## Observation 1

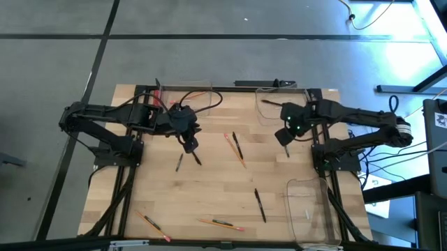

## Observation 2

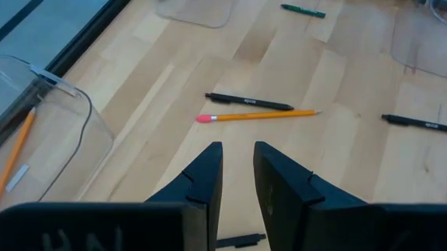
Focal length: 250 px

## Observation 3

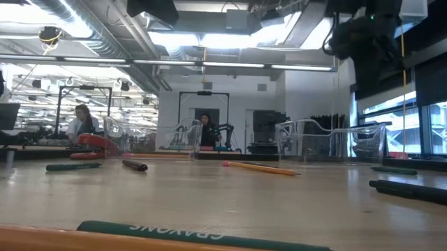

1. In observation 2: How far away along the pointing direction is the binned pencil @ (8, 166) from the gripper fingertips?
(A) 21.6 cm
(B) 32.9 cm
A
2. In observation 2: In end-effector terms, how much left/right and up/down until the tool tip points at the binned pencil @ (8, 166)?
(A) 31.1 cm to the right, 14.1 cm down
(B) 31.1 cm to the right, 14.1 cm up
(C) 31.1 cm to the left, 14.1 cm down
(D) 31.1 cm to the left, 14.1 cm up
C
